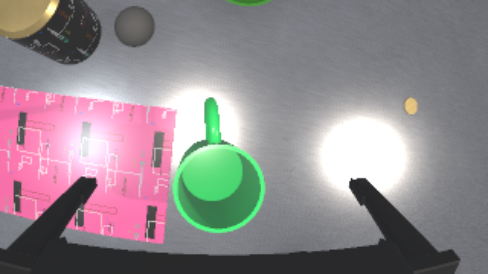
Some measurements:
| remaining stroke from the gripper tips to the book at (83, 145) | 16.8cm. |
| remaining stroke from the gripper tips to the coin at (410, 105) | 22.0cm. |
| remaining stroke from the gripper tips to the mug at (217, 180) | 17.5cm. |
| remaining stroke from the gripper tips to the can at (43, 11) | 9.9cm. |
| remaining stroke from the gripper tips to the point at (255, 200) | 10.0cm. |
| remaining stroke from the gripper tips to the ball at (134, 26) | 18.5cm. |
